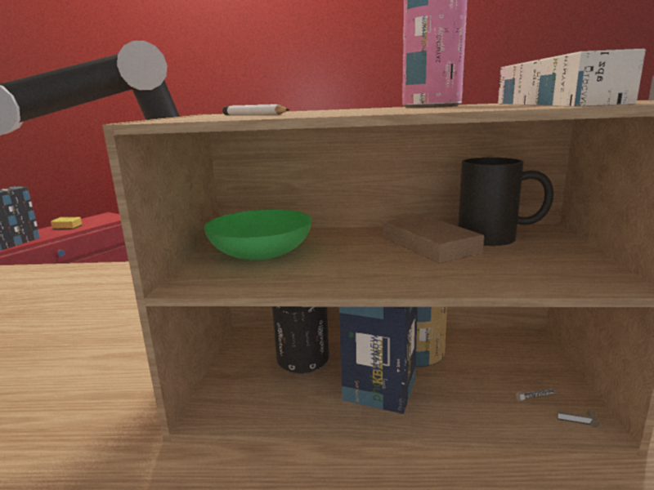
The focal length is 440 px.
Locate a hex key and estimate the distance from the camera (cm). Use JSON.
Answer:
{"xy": [579, 417], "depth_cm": 45.2}

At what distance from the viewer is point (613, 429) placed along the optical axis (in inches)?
17.51

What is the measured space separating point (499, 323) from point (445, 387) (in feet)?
0.569

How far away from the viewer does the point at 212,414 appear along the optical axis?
1.605 ft

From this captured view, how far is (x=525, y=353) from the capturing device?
580 mm

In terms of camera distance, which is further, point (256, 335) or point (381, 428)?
point (256, 335)

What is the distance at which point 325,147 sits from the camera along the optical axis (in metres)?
0.581

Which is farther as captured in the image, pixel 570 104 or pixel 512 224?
pixel 512 224

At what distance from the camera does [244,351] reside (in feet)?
2.002

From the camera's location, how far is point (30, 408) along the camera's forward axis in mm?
523

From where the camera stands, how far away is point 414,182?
1.922 ft

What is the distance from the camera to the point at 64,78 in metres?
0.536

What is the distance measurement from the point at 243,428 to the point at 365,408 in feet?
0.437

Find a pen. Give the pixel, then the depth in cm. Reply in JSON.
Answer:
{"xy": [255, 109], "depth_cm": 45.1}

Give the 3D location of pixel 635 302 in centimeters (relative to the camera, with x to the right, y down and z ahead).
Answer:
(26.2, 4.9, 37.4)

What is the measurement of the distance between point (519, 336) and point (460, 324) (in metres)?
0.080

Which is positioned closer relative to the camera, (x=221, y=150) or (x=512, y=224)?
(x=512, y=224)

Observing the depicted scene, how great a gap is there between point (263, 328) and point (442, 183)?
337 millimetres

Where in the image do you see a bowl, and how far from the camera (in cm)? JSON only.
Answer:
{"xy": [257, 228], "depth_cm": 56.6}

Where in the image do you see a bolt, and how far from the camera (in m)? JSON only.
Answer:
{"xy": [534, 394], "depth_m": 0.491}

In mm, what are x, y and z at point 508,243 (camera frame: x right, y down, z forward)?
(213, -1, 517)
